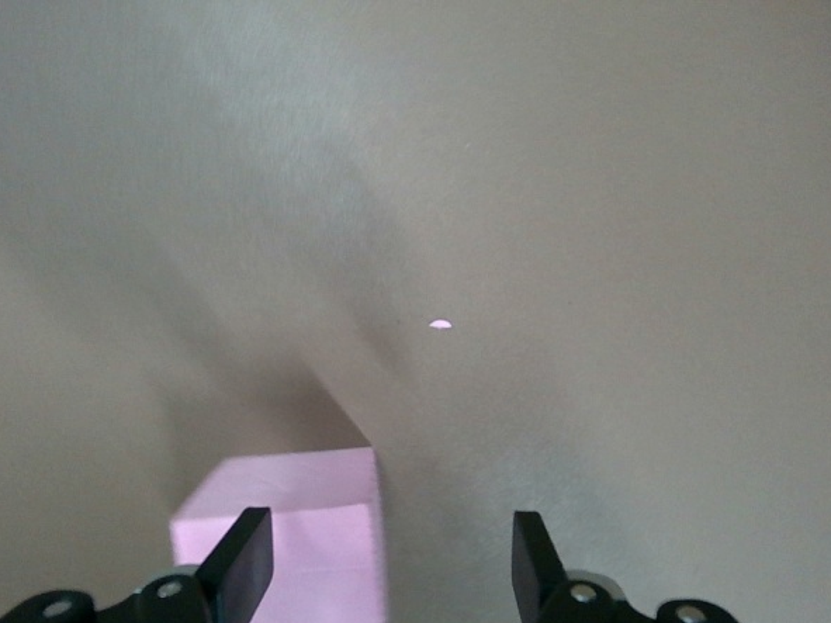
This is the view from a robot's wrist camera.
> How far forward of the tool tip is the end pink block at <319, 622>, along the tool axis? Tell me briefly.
Approx. 14 millimeters.
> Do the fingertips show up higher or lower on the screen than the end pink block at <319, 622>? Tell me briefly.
In the photo, the fingertips appear higher than the end pink block at <319, 622>.
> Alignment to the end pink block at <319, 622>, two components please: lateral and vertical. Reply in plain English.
25 millimeters to the left and 33 millimeters down to line up with the end pink block at <319, 622>.
